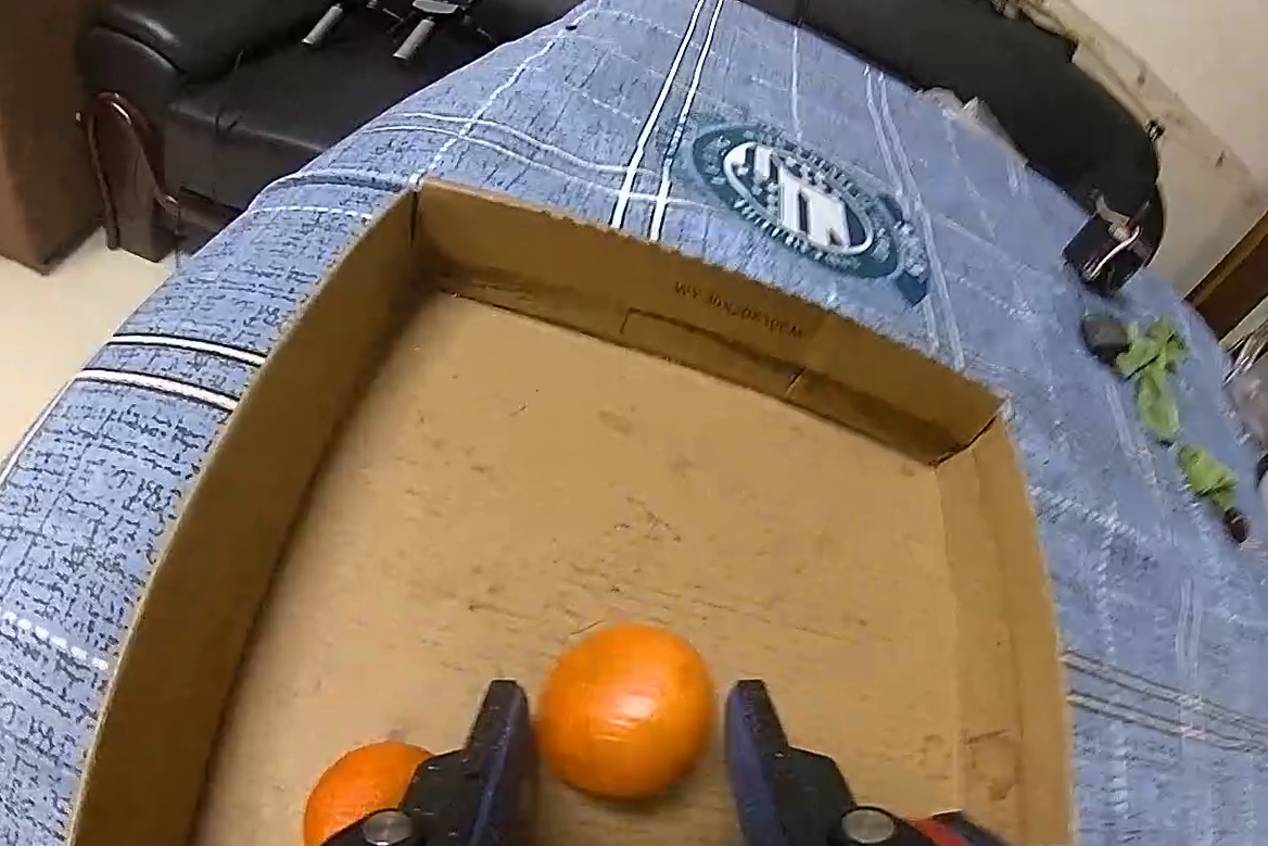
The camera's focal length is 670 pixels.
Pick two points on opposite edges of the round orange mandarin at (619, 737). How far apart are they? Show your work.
Real size ≈ 3.7 cm
Opposite edges: (604, 800), (647, 625)
Size in the image = √((647 − 604)² + (800 − 625)²) = 180 px
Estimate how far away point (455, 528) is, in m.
0.157
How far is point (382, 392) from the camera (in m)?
0.168
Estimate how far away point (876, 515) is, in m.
0.205
